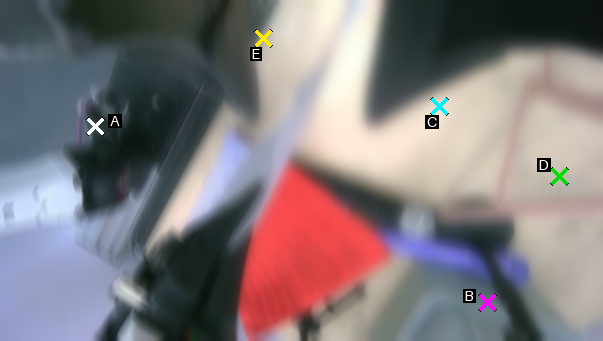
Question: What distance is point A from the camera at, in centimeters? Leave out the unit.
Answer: 48.3

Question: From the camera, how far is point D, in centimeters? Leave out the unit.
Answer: 41.4

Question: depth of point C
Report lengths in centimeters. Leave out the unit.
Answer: 40.4

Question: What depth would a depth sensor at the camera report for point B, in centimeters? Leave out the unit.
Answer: 39.1

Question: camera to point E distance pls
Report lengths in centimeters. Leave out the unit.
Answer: 40.6

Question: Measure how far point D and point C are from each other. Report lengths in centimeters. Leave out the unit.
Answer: 19.3

